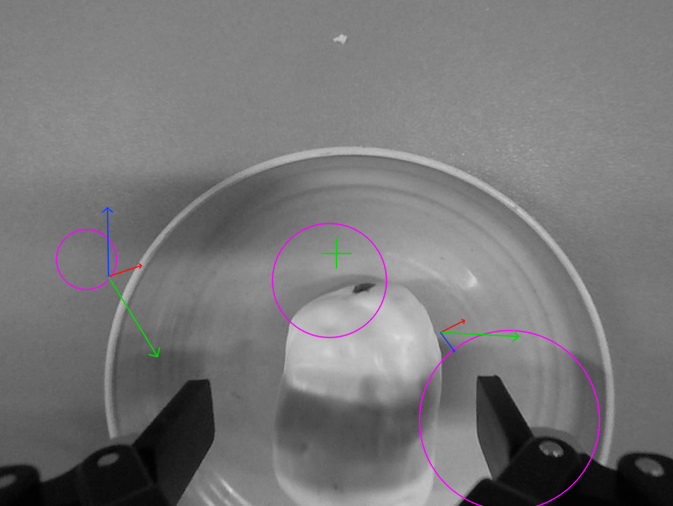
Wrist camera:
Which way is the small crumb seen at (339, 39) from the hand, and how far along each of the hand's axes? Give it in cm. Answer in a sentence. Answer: Using the gripper's own axes, the move from the fingertips to the small crumb seen at (339, 39) is 0.4 cm left, 13.3 cm up and 3.6 cm forward.
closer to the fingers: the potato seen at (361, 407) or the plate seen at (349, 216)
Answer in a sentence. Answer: Checking the potato seen at (361, 407) against the plate seen at (349, 216), the one nearer my gripper is the potato.
